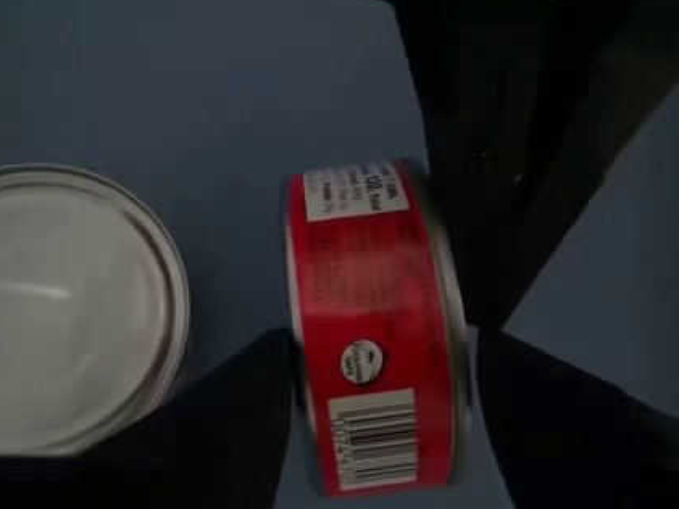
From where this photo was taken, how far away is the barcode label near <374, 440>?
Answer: 0.101m
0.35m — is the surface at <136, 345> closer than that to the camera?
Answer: Yes
